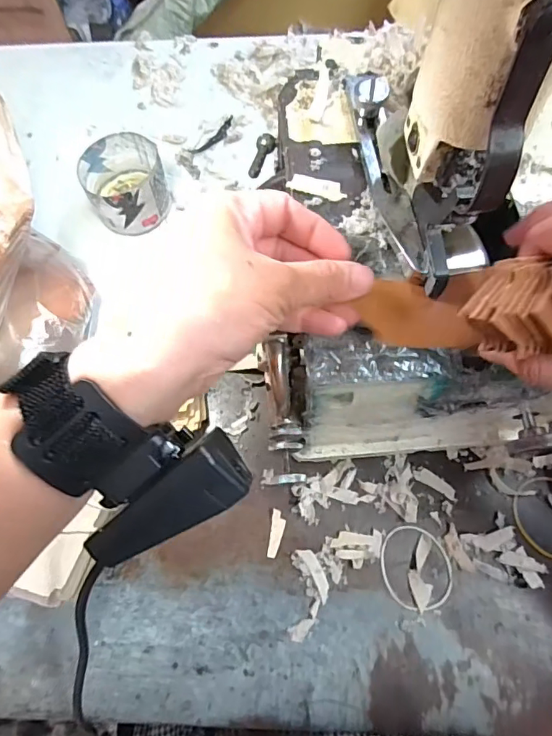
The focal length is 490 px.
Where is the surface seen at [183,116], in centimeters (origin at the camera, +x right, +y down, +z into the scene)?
(-9.3, -25.2, 49.1)

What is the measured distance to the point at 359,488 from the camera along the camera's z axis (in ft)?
1.191

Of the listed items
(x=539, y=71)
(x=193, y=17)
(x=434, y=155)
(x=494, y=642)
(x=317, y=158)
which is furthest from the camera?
(x=193, y=17)

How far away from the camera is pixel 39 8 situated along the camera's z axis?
1.290 metres

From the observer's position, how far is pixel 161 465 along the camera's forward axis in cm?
19.9

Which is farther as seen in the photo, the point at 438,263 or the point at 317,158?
the point at 317,158

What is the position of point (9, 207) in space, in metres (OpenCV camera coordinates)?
(-0.157, -0.095, 0.289)

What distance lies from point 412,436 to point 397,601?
0.371 feet

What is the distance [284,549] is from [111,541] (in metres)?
0.170

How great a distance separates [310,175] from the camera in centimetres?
28.9

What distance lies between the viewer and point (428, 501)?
35.8 centimetres

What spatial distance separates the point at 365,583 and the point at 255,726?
4.43 inches

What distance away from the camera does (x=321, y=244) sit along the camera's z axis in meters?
0.244

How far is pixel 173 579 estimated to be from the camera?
0.341 meters

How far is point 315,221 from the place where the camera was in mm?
241

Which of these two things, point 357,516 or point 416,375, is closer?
point 416,375

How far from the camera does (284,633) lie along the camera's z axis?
1.082ft

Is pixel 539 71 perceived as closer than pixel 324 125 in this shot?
Yes

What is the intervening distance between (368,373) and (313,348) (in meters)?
0.033

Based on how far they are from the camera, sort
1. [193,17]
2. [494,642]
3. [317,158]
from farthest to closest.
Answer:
[193,17]
[494,642]
[317,158]

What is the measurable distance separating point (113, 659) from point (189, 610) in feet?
0.187

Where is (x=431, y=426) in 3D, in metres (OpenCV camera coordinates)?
(0.111, 0.042, 0.350)

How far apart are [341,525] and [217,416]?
4.89 inches
